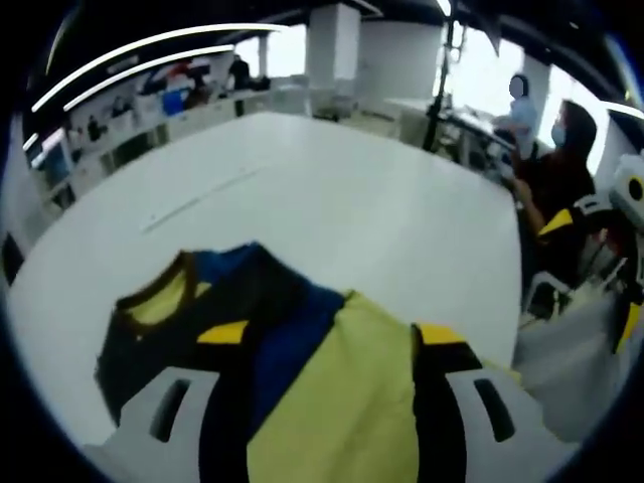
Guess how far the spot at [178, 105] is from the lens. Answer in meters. 1.485
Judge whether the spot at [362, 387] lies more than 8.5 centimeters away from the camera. yes
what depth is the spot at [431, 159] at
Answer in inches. 22.4
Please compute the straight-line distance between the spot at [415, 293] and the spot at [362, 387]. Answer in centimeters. 13.1
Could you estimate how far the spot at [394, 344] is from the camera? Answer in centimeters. 19.0
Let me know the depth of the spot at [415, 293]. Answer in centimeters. 24.1
